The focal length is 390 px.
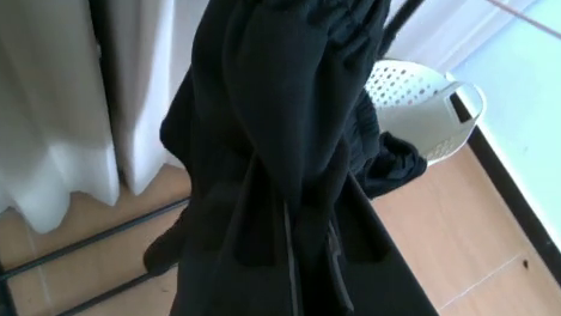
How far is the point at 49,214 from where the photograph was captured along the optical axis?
3.274 ft

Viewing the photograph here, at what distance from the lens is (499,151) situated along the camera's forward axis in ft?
5.333

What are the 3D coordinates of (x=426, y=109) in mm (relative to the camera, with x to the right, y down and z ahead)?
(527, -176, 1432)

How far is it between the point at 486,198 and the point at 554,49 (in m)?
0.609

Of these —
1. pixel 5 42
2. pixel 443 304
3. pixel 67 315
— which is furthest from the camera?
pixel 443 304

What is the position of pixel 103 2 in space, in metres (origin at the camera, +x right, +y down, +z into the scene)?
(-0.242, -0.212, 0.523)

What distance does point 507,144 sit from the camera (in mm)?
1586

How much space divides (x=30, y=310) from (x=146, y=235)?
349 mm

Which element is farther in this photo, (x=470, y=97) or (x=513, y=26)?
(x=470, y=97)

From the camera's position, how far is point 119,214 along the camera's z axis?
3.773 ft

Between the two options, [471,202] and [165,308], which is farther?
[471,202]

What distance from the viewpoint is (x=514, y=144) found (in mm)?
1561

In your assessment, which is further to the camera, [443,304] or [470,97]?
[470,97]

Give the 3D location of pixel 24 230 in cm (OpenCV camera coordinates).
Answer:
(-72.0, 20.4, 105.7)

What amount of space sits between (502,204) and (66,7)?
5.591 ft

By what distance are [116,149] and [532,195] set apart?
1.534 metres

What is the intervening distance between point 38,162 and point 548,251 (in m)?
1.761

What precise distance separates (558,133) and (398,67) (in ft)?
2.052

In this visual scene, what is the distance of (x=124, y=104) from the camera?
0.723m

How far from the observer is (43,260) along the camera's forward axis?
3.410 ft

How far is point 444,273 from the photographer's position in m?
1.421

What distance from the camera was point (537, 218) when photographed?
154.5 centimetres

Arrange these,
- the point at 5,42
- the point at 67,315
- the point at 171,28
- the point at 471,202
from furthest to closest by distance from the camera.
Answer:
the point at 471,202, the point at 67,315, the point at 171,28, the point at 5,42
